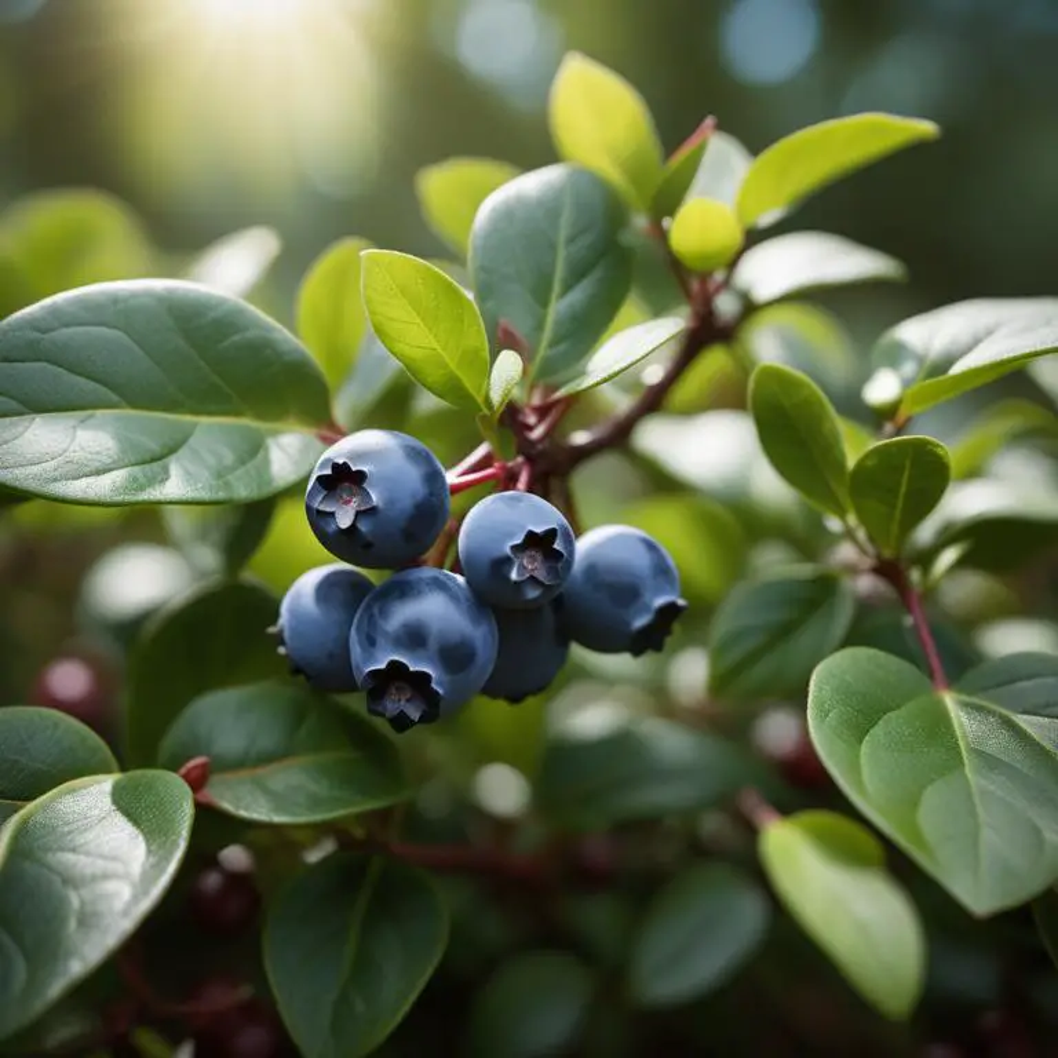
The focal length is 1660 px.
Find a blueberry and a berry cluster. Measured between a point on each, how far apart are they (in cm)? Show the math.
Blueberry: pixel (422, 646), depth ≈ 14.2 cm
Berry cluster: pixel (449, 609), depth ≈ 14.4 cm
Offset in the image plane ≈ 0.4 cm
Depth offset = 14.4 - 14.2 = 0.2 cm
Straight-line distance = √(offset in the image plane² + depth offset²) = √(0.4² + 0.2²) = 0.4 cm
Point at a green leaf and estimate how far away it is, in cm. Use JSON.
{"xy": [285, 755], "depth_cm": 16.1}
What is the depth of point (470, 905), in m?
0.21
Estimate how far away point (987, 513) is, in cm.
17.9
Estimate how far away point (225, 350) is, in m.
0.16
